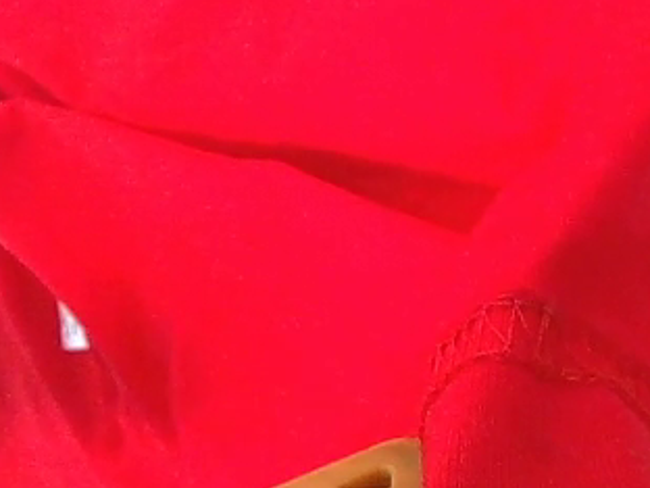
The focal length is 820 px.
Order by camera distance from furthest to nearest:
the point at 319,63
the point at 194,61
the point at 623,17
the point at 194,61 > the point at 319,63 > the point at 623,17

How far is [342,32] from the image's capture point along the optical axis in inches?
9.38

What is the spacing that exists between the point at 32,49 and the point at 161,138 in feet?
0.289

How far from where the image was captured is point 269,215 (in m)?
0.265

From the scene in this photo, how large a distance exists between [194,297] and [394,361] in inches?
3.46

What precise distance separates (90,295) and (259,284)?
100mm

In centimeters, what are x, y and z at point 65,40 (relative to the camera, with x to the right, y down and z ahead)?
(-10.3, -8.2, 33.7)

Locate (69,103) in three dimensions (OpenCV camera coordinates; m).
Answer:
(-0.102, -0.058, 0.345)

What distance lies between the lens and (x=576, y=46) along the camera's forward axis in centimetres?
18.9

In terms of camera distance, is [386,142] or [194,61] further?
[194,61]

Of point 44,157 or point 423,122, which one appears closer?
point 423,122

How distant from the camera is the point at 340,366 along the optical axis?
10.17 inches

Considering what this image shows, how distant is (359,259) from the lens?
24.5 cm

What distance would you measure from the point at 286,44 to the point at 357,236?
6.4 cm

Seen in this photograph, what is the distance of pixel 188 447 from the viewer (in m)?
0.320

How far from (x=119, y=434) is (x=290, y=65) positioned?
18.7cm

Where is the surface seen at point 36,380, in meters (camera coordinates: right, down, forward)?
(-0.126, 0.060, 0.387)

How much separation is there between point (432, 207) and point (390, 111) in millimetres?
30

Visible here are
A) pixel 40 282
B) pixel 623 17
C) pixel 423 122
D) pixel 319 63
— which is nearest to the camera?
pixel 623 17

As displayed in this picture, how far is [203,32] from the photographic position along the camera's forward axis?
279 mm

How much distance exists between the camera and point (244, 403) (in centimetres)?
29.4

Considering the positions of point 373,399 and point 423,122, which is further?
point 373,399

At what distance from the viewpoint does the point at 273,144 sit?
10.55 inches
